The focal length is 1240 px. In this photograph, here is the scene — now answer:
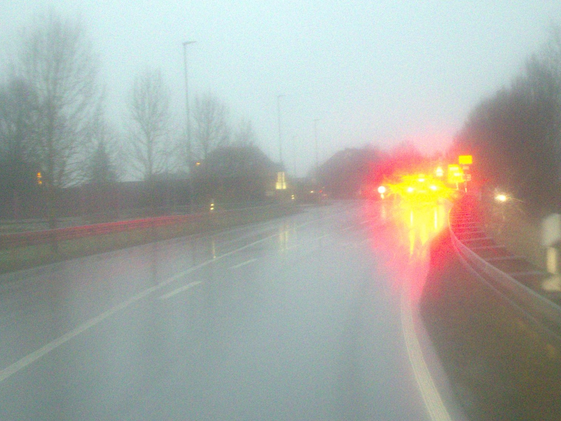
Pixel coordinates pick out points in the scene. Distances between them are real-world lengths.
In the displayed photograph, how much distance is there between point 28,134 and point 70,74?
2429 millimetres

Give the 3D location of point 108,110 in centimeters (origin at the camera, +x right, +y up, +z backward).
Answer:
(-581, 334, -4168)

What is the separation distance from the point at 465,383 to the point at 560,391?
858 mm

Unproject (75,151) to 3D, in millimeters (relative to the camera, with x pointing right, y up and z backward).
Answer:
(-6947, 2007, -42008)

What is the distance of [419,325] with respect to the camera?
1319cm

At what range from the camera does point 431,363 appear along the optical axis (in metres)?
10.8

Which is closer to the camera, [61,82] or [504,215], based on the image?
[504,215]

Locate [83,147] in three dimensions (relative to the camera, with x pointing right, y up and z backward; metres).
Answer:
(-6.66, 2.13, -41.86)

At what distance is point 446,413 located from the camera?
8269 mm

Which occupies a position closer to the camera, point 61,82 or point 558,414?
point 558,414

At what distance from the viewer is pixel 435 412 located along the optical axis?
28.0 feet

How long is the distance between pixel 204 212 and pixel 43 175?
1249 centimetres

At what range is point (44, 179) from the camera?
41553 mm

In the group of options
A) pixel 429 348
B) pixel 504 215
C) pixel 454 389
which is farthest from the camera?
pixel 429 348

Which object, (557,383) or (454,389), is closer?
(454,389)

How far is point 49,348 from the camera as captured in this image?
37.2 ft

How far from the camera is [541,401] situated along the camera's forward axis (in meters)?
8.92

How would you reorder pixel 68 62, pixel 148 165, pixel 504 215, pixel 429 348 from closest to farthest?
pixel 504 215 → pixel 429 348 → pixel 68 62 → pixel 148 165

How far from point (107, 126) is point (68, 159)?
1.76 meters

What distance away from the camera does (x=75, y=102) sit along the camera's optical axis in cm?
4139

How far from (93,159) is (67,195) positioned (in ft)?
4.85

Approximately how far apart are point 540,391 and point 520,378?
0.59 m

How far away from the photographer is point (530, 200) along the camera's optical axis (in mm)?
8404
